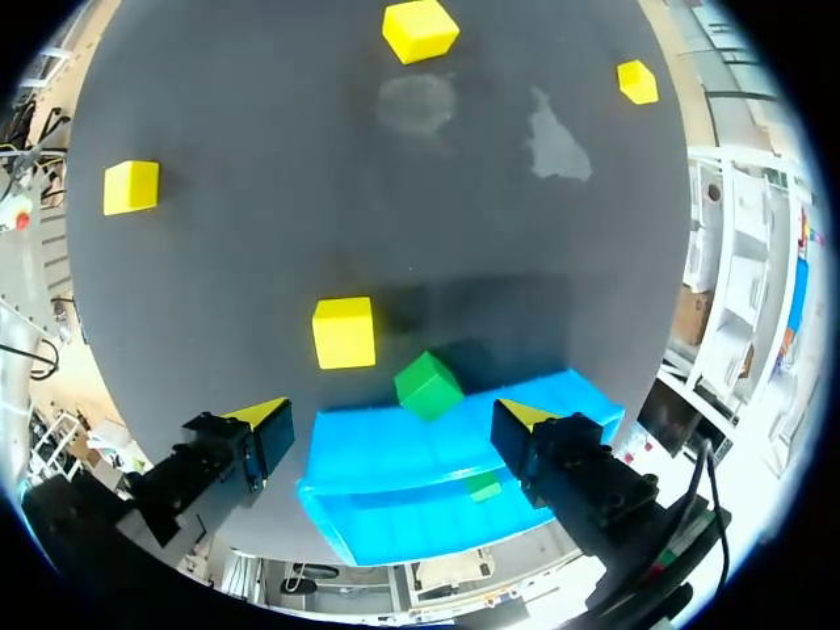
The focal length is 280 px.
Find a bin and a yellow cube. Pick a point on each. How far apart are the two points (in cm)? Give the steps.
Bin: at (433, 445), depth ≈ 14.8 cm
Yellow cube: at (344, 332), depth ≈ 13.0 cm
Difference across the image ≈ 8.3 cm
Depth difference = 14.8 - 13.0 = 1.8 cm
Distance = √(difference across the image² + depth difference²) = √(8.3² + 1.8²) = 8.5 cm
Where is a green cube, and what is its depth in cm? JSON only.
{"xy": [429, 383], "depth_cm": 15.0}
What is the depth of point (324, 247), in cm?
14.5
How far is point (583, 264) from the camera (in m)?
0.167
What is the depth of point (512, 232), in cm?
15.4
